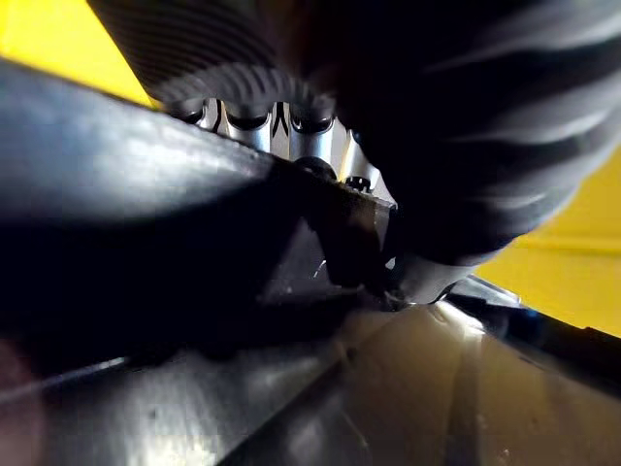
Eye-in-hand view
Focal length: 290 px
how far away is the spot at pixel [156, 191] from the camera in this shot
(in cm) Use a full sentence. In this image, the depth of the spot at pixel [156, 191] is roughly 6.2 cm.
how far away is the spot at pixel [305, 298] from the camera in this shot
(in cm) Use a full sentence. In this image, the depth of the spot at pixel [305, 298] is roughly 9.9 cm.
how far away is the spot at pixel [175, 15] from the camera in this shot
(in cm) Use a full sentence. In this image, the depth of the spot at pixel [175, 15] is roughly 6.1 cm.
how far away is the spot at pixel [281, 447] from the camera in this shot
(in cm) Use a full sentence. In this image, the depth of the spot at pixel [281, 447] is roughly 7.8 cm.
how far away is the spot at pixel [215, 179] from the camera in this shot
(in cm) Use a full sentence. In this image, the depth of the spot at pixel [215, 179] is roughly 6.6 cm.
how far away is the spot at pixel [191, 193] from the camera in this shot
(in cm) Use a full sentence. In this image, the depth of the spot at pixel [191, 193] is roughly 6.5 cm.
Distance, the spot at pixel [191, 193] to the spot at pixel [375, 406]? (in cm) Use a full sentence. In the real scene, the spot at pixel [191, 193] and the spot at pixel [375, 406] are separated by 8.2 cm, point to point.
